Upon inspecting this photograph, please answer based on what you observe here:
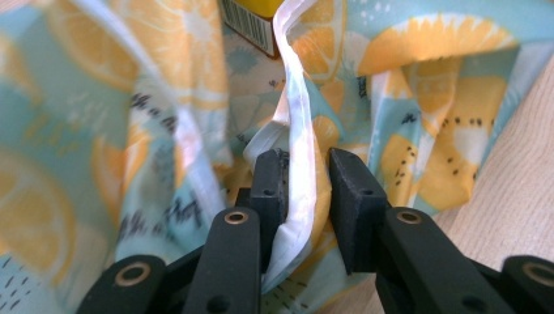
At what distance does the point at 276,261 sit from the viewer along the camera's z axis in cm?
7.4

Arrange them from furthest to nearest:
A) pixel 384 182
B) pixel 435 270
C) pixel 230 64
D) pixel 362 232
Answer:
1. pixel 230 64
2. pixel 384 182
3. pixel 362 232
4. pixel 435 270

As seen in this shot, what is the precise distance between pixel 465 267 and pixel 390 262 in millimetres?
17

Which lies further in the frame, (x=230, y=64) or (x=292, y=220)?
(x=230, y=64)

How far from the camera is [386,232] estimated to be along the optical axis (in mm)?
66

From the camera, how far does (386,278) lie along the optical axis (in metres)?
0.068

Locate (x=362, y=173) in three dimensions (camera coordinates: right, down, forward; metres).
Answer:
(0.024, 0.005, 0.080)

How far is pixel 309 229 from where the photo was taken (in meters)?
0.074

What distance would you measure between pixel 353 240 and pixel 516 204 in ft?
0.272

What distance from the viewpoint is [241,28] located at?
141 mm

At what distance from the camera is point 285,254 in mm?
73

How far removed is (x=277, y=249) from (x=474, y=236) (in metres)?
0.081

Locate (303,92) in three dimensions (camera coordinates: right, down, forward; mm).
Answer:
(8, -19, 85)

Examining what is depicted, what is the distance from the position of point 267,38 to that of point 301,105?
62mm

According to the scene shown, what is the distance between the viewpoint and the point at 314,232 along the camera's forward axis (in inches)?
2.98

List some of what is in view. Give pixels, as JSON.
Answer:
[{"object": "white strap", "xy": [297, 131]}]

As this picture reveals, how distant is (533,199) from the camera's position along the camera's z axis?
11.0 centimetres

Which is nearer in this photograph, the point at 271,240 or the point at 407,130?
the point at 271,240
